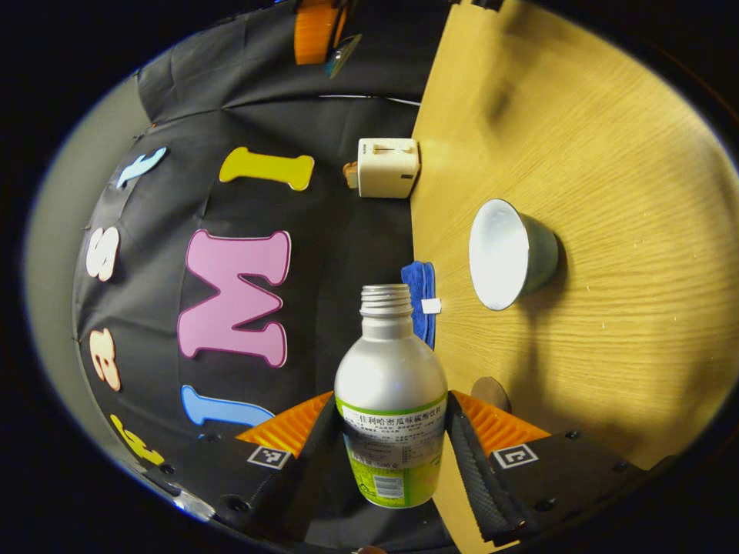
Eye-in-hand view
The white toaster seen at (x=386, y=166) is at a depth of 517 mm.
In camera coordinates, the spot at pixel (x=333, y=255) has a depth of 589 mm.
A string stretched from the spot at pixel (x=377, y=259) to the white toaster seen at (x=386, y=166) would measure 260 mm.
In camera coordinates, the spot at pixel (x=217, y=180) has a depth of 574 mm.
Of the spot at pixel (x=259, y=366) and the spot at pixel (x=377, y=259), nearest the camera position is the spot at pixel (x=259, y=366).
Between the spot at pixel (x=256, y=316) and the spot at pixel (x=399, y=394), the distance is 505 mm.
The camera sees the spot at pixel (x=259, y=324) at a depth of 516 mm.
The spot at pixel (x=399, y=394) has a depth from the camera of 96 mm.
